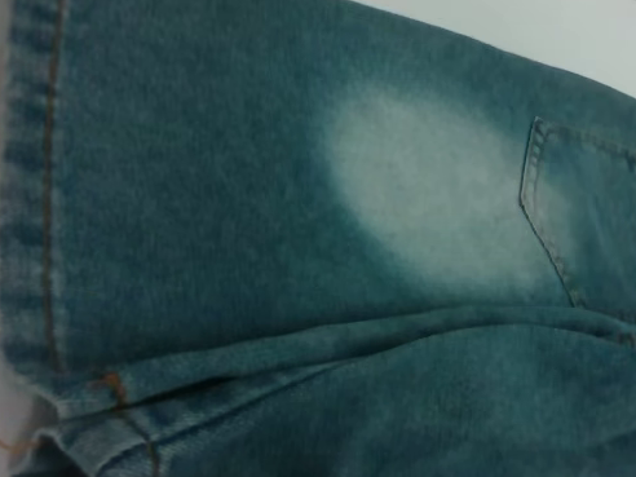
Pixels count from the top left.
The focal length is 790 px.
Operator: Is point <105, 138> more distant from the camera than 0.1 metres?
a: No b: Yes
Robot: b
Operator: For this image, determine the depth of point <141, 45>.
a: 0.262 metres b: 0.114 metres c: 0.172 metres
Robot: a
Operator: Compared with point <290, 32>, is point <555, 12> closer to the camera?
a: Yes b: No
Robot: b
